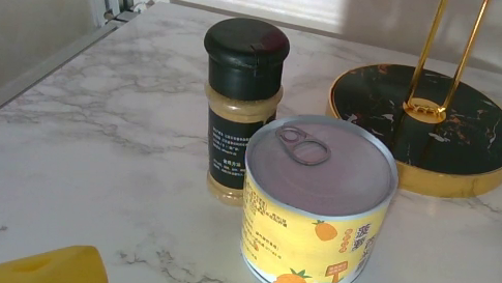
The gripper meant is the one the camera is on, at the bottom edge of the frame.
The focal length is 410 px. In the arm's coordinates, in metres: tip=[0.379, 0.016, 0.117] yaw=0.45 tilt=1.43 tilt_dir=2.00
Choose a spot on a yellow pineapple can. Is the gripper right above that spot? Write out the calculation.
Yellow pineapple can: at (318, 208)
Where the gripper would land: below the picture
Gap right in the picture ≈ 0.010 m
Gap up in the picture ≈ 0.064 m
Picture right, in the arm's axes = (cos(yaw), sin(yaw)) = (cos(0.45), sin(0.45)) = (0.900, 0.435)
Picture up, in the arm's axes = (-sin(yaw), cos(yaw)) = (-0.435, 0.900)
Move = gap right × picture right + gap up × picture up = 0.010 × (0.900, 0.435) + 0.064 × (-0.435, 0.900) = (-0.019, 0.062) m
Goal = tip + move = (0.379, 0.016) + (-0.019, 0.062) = (0.360, 0.078) m
Distance to move = √((-0.019)² + 0.062²) = 0.065 m
Lined up (within 0.02 m)? 0.065 ≥ 0.02, so no
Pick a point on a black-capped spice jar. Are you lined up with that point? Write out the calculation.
Black-capped spice jar: at (244, 109)
Where the gripper would land: below the picture
Gap right in the picture ≈ -0.028 m
Gap up in the picture ≈ 0.111 m
Picture right, in the arm's axes = (cos(yaw), sin(yaw)) = (cos(0.45), sin(0.45)) = (0.900, 0.435)
Picture up, in the arm's axes = (-sin(yaw), cos(yaw)) = (-0.435, 0.900)
Move = gap right × picture right + gap up × picture up = -0.028 × (0.900, 0.435) + 0.111 × (-0.435, 0.900) = (-0.073, 0.088) m
Goal = tip + move = (0.379, 0.016) + (-0.073, 0.088) = (0.306, 0.104) m
Distance to move = √((-0.073)² + 0.088²) = 0.114 m
Lined up (within 0.02 m)? 0.114 ≥ 0.02, so no
